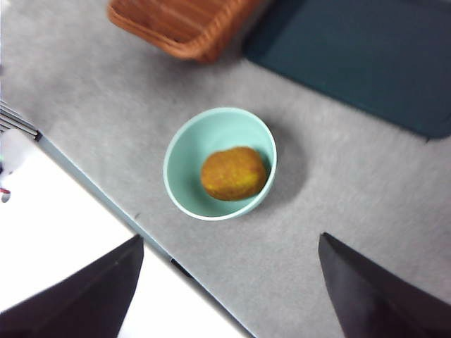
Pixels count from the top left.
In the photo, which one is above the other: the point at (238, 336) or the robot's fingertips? The robot's fingertips
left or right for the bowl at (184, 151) Left
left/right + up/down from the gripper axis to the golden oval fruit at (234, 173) 0.3 cm to the right; 4.8 cm down
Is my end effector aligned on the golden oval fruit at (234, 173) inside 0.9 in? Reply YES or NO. NO
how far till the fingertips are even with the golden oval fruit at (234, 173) 19.1 cm
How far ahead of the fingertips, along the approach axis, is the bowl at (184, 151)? 23.1 cm
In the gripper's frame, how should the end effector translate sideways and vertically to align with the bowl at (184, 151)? 5.2 cm to the left; 3.8 cm down
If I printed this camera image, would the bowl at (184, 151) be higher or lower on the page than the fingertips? Higher
